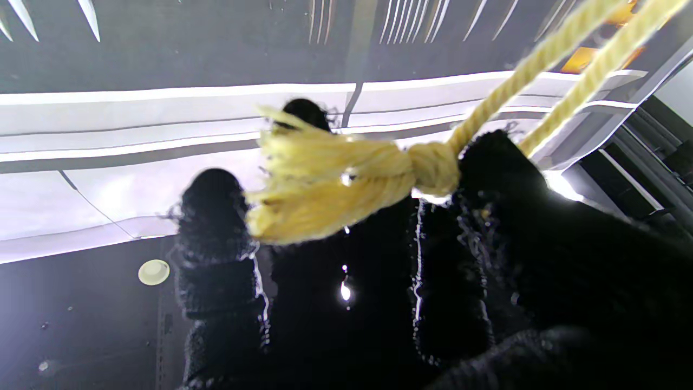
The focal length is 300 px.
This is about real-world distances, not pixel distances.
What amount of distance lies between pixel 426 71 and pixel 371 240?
0.475m

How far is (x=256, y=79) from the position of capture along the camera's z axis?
0.406 meters

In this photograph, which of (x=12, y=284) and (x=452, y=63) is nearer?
(x=452, y=63)

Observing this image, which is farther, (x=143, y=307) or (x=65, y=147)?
(x=143, y=307)

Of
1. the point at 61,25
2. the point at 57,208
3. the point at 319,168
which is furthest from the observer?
the point at 57,208

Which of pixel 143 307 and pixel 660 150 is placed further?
pixel 660 150

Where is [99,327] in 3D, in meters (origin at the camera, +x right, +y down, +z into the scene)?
(-1.243, 0.649, 1.486)

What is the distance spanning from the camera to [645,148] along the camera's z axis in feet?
7.545

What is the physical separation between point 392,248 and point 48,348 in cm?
204.9

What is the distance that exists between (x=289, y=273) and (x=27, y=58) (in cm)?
42.3

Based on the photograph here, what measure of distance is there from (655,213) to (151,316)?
3353mm

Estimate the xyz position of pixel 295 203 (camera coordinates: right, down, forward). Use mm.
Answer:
(-14, 1, 84)

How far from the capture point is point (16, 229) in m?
0.441

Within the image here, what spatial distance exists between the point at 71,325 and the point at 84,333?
0.257 feet

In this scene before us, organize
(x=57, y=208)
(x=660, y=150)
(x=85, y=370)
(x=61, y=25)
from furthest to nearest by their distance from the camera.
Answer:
(x=660, y=150), (x=85, y=370), (x=57, y=208), (x=61, y=25)

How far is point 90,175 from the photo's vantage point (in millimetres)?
425

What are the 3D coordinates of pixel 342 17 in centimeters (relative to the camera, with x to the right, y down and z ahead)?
(-0.2, -23.8, 38.4)

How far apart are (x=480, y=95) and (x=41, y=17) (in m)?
0.641

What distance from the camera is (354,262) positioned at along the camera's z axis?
9.8 centimetres

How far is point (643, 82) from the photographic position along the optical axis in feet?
2.320

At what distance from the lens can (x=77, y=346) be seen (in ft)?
4.667

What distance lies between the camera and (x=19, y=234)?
1.472ft

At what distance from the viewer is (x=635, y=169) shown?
86.24 inches
